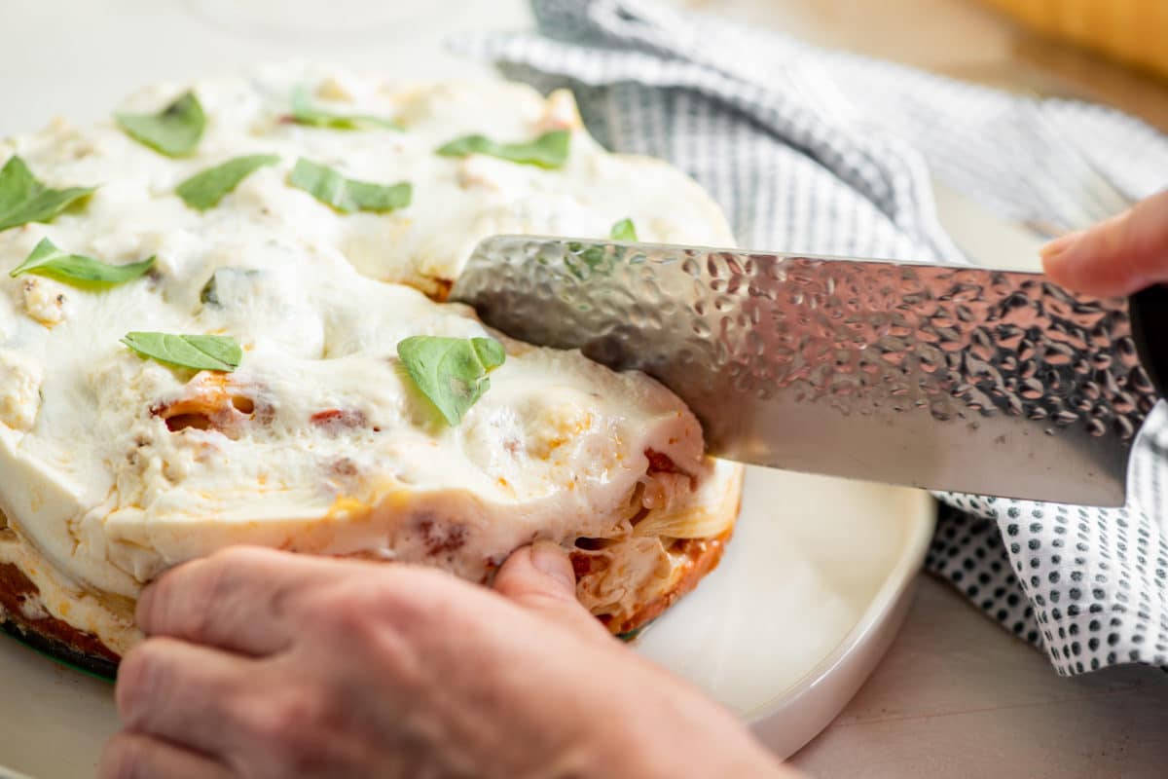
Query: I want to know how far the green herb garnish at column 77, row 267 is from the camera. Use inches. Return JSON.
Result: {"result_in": 19.7}
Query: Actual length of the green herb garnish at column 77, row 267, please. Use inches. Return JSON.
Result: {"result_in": 1.3}
